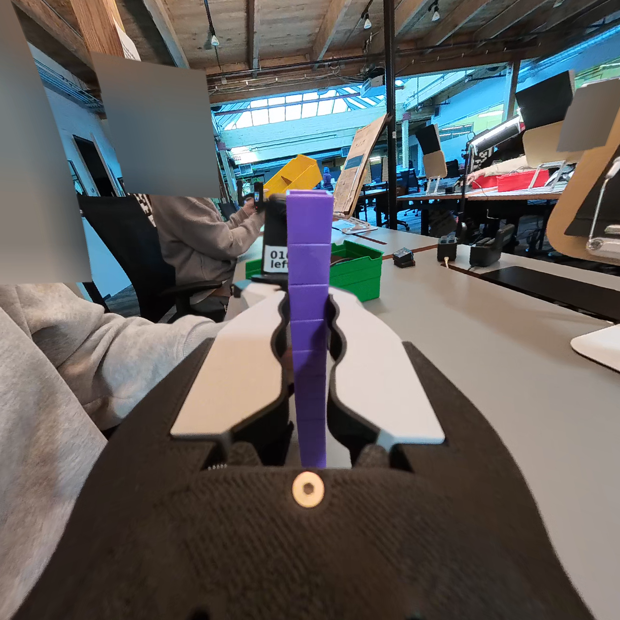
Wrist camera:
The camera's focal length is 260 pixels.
Prompt: The purple bar located at column 308, row 251 and the green bin located at column 355, row 272: which of them is farther from the lens?
Response: The green bin.

Prompt: The spot at pixel column 48, row 38 or the spot at pixel column 370, row 451, which one's closer?
Response: It looks like the spot at pixel column 370, row 451 is nearer.

Prompt: Judging from the image, how far is the green bin located at column 355, row 272 from the purple bar located at column 308, row 251?
Response: The distance is about 431 mm.

Prompt: How far is the spot at pixel column 370, row 451 from the spot at pixel column 48, row 38?
Response: Approximately 5783 mm.

Prompt: What distance is there between the spot at pixel column 114, row 283 and the spot at pixel column 302, row 8?
Response: approx 4946 mm

Prompt: Compute the depth of the spot at pixel column 114, row 283 in camera coordinates.
Response: The depth is 4015 mm.

Prompt: Can you estimate how far the spot at pixel column 180, row 275 is from the spot at pixel column 283, row 314?
Response: Roughly 1132 mm.

